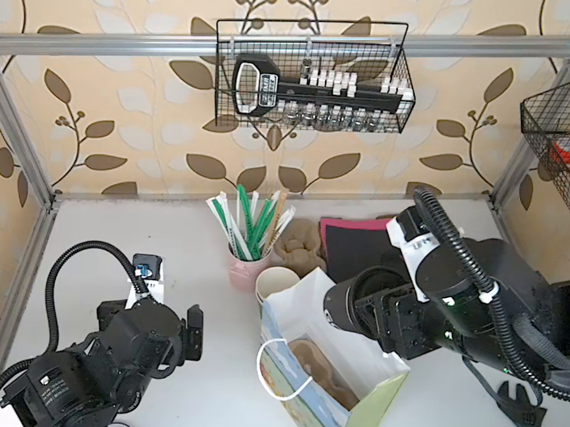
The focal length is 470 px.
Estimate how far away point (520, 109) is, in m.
0.875
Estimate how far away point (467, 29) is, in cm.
92.0
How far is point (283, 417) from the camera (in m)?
0.877
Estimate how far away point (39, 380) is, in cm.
45.4
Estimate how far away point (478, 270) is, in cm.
34.3
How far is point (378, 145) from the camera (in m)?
1.141
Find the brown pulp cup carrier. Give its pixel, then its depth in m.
(316, 363), 0.906 m
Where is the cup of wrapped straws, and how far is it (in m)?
(249, 225), 0.991 m
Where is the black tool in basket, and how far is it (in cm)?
(257, 87), 85.7 cm
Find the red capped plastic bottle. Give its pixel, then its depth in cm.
(565, 149), 88.9 cm
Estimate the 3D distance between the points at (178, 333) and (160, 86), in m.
0.695
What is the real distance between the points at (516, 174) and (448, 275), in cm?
99.2
